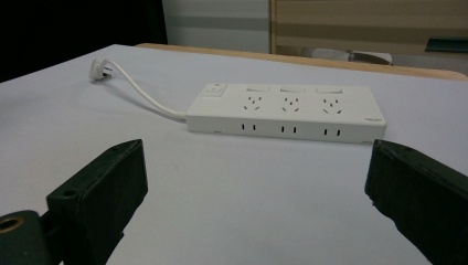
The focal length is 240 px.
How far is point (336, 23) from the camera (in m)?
1.325
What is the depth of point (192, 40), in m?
1.811
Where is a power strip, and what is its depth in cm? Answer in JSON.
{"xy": [330, 113], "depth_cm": 25.1}
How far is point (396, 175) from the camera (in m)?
0.078
